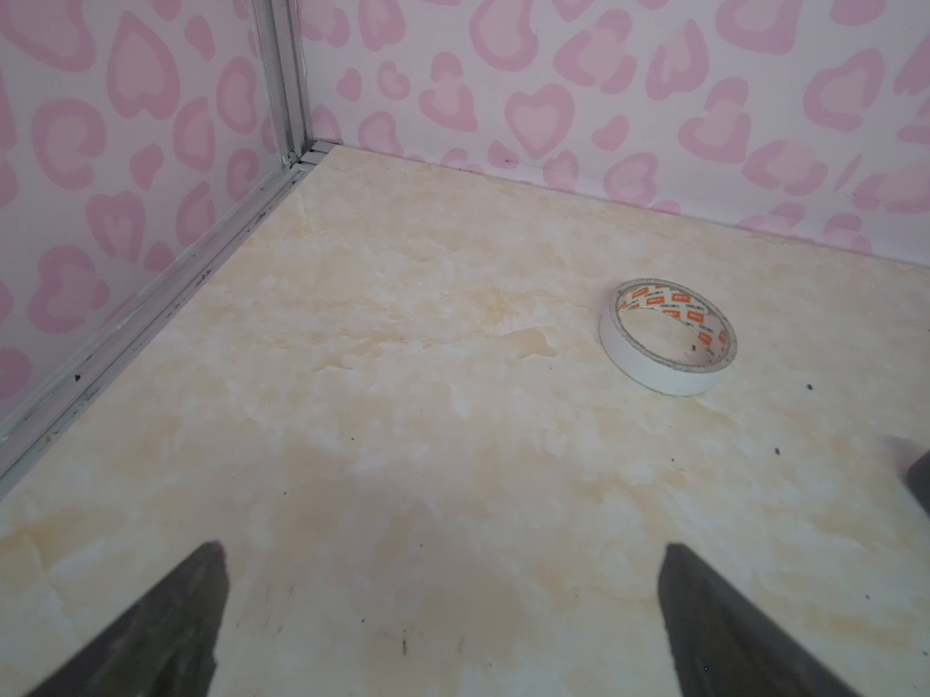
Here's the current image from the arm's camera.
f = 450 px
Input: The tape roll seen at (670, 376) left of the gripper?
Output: No.
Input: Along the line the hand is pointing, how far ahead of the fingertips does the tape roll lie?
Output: Roughly 19.2 cm.
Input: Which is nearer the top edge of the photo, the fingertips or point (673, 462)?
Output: Point (673, 462).
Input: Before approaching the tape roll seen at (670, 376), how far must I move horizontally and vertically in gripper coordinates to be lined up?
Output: Right: 16.2 cm / down: 8.6 cm.
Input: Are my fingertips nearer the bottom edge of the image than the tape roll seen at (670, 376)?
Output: Yes.
